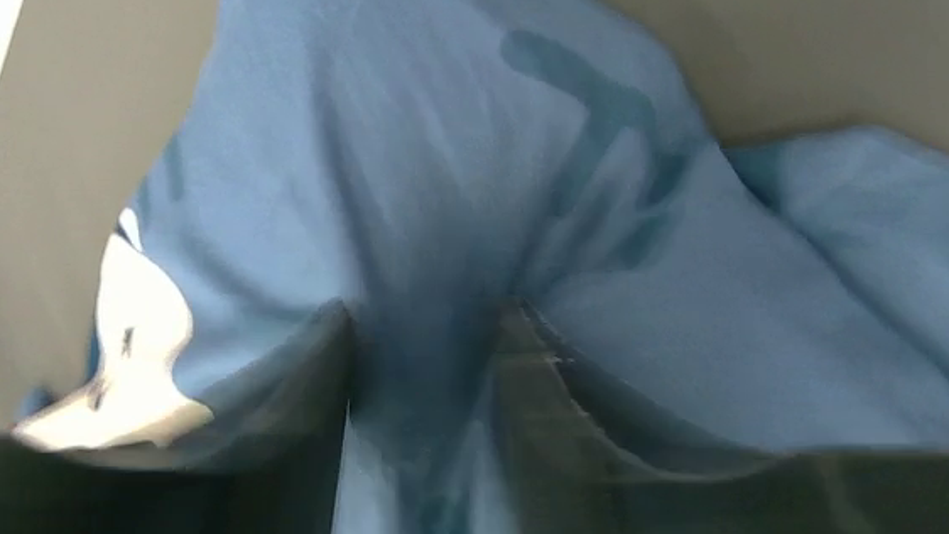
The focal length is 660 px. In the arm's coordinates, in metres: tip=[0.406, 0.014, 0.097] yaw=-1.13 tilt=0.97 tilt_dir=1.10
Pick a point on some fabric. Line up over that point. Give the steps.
Fabric: pixel (426, 139)
Spot straight below the gripper: (431, 315)
Error right in the picture ≈ 0.004 m
Error up in the picture ≈ 0.040 m
Picture right, in the arm's axes = (cos(yaw), sin(yaw)) = (cos(-1.13), sin(-1.13)) = (0.427, -0.904)
Picture up, in the arm's axes = (-sin(yaw), cos(yaw)) = (0.904, 0.427)
Move = error right · picture right + error up · picture up = 0.004 · (0.427, -0.904) + 0.040 · (0.904, 0.427) = (0.038, 0.013) m
Target = tip + move = (0.406, 0.014) + (0.038, 0.013) = (0.444, 0.027) m
Distance to move = √(0.038² + 0.013²) = 0.040 m
Lined up before the move (within 0.02 m)? 0.040 ≥ 0.02, so no
